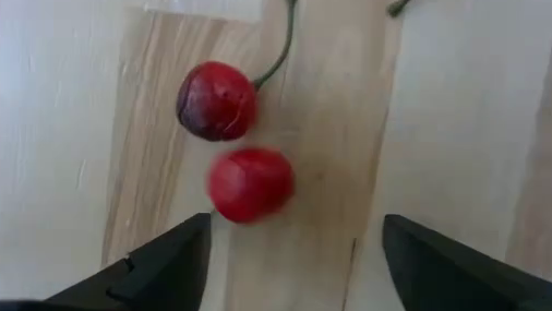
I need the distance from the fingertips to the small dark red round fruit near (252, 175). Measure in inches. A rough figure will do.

About 1 inch from the small dark red round fruit near (252, 175).

